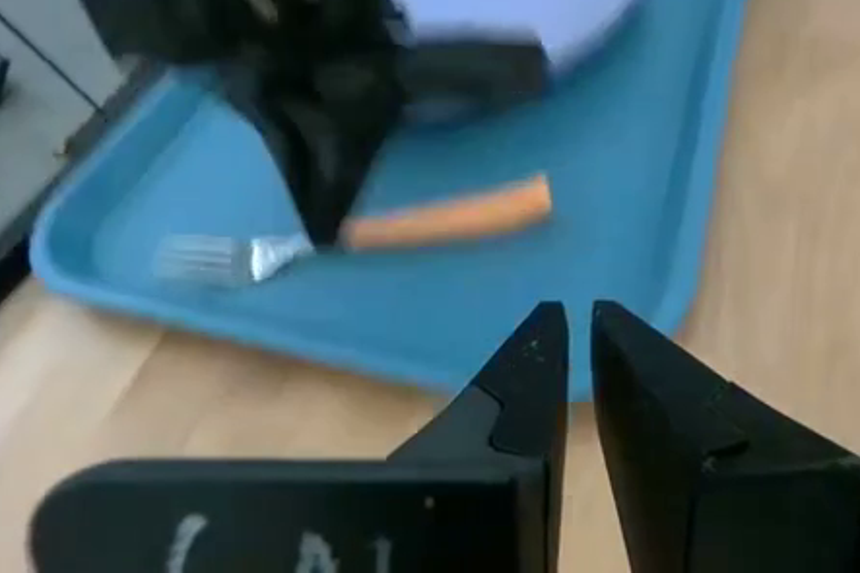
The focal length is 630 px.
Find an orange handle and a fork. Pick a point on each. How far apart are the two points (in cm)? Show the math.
Orange handle: at (486, 214), depth ≈ 30.7 cm
Fork: at (214, 261), depth ≈ 33.5 cm
Difference in the image plane ≈ 14.9 cm
Depth difference = 33.5 - 30.7 = 2.8 cm
Straight-line distance = √(difference in the image plane² + depth difference²) = √(14.9² + 2.8²) = 15.2 cm
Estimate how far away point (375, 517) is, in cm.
3.5
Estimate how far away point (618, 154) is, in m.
0.328
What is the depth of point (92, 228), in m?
0.361
